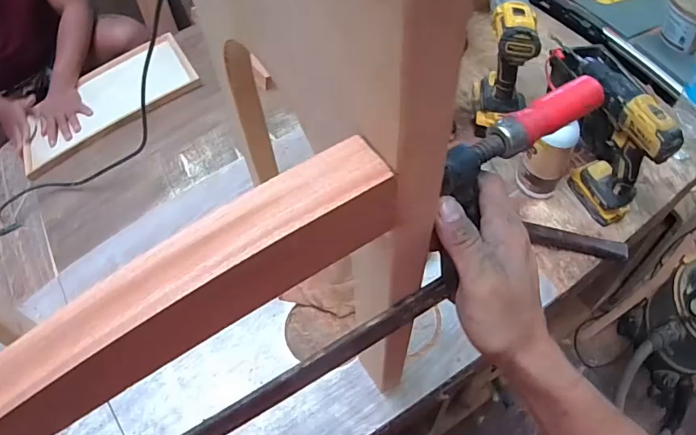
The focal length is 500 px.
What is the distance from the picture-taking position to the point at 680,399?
1299mm

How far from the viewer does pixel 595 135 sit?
0.78 meters

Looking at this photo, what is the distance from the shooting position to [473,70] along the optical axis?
0.96 metres

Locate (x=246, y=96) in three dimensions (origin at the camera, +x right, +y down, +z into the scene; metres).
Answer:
(-0.107, -0.133, 0.518)

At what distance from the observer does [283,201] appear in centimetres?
23.3

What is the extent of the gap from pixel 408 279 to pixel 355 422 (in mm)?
296

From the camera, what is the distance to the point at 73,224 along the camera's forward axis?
2.490 ft

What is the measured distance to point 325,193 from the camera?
0.23 m

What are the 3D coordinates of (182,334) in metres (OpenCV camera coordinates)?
(-0.082, 0.056, 0.231)

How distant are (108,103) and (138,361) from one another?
35.15 inches

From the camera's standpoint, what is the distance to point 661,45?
3.264 feet

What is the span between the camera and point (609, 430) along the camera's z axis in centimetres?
28.9

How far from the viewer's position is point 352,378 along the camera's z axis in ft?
1.96

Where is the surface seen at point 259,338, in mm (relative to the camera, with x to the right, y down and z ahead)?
(-119, 160, 643)
